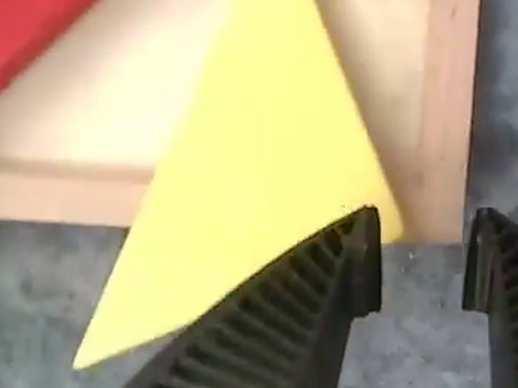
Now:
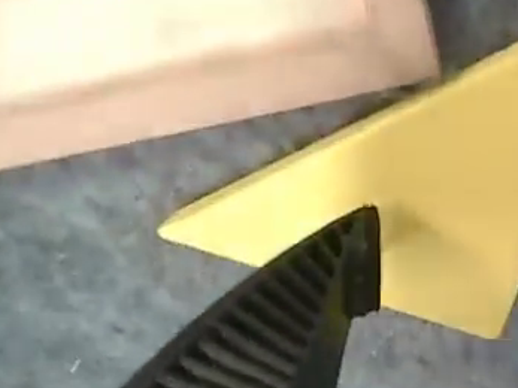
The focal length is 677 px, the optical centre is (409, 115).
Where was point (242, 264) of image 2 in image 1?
out of view
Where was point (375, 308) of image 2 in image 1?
on the gripper
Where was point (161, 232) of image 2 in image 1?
hidden
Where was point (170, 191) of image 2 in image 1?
hidden
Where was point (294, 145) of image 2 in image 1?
hidden
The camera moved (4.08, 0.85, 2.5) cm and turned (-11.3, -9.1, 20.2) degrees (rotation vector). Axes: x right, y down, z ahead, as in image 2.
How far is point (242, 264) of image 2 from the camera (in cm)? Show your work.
In image 1: out of view, so can't triangulate
Depth by eye ≈ 14.3 cm
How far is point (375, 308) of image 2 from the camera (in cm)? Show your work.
In image 1: it moves with the camera, so can't triangulate
Depth by eye ≈ 11.7 cm
